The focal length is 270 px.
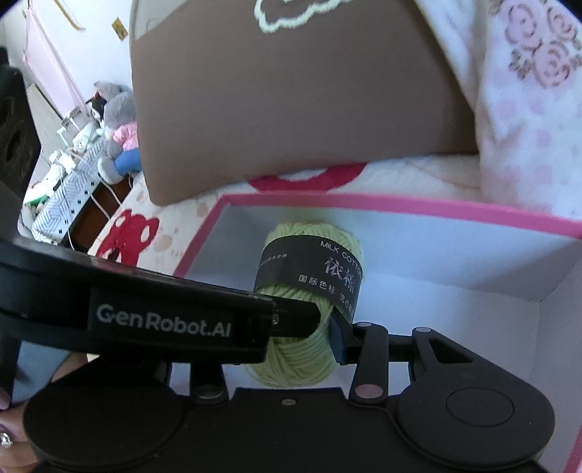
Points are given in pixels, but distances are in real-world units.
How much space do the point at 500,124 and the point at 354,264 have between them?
0.156m

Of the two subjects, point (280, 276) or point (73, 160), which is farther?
point (73, 160)

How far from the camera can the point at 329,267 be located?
0.145m

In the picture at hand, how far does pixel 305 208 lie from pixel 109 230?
1.960 feet

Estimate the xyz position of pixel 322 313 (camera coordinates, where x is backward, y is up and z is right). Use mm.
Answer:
(-134, -31, 17)

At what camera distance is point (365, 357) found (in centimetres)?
7.6

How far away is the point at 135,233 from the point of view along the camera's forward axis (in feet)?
1.656

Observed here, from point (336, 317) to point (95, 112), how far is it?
1.390 m

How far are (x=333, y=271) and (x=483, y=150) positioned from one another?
163 millimetres

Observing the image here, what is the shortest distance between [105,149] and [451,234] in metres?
1.190

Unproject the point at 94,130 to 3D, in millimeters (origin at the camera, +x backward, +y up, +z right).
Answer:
(-957, 585, -929)

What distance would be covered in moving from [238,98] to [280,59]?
0.263 feet

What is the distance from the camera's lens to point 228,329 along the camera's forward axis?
69 millimetres

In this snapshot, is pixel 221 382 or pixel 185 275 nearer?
pixel 221 382

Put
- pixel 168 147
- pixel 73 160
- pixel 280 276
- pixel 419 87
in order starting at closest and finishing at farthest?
pixel 280 276, pixel 419 87, pixel 168 147, pixel 73 160

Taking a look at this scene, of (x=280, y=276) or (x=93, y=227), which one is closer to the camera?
(x=280, y=276)

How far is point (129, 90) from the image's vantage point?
77.3cm

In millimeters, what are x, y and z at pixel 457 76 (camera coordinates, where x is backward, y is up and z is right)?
(-156, 146, 140)

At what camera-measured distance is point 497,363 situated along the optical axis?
15.0cm

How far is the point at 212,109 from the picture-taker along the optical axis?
323 millimetres

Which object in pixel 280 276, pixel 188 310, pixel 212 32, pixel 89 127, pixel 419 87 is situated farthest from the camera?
pixel 89 127

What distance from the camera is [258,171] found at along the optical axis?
371 millimetres

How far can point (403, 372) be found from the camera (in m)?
0.179
